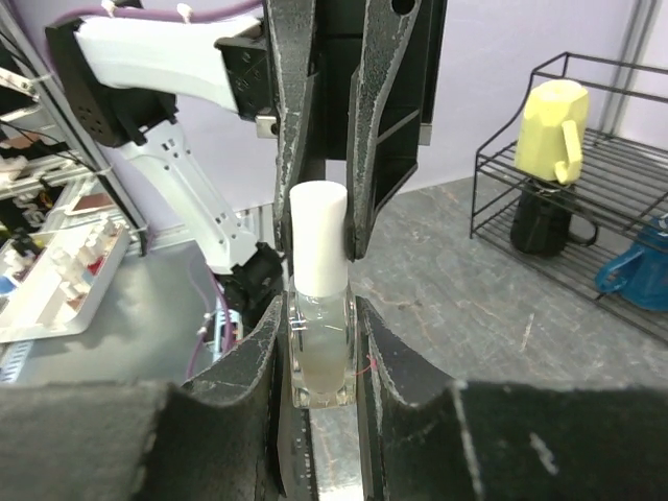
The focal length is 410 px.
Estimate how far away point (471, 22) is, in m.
0.699
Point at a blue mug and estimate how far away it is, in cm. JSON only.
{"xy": [637, 273], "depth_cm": 52.0}
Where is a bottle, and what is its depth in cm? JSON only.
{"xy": [320, 300], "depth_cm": 12.0}
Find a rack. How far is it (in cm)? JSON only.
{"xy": [622, 185], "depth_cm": 72.3}
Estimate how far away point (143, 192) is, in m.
0.812
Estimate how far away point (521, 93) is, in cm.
79.9
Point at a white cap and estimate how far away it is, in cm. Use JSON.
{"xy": [318, 203], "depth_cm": 10.4}
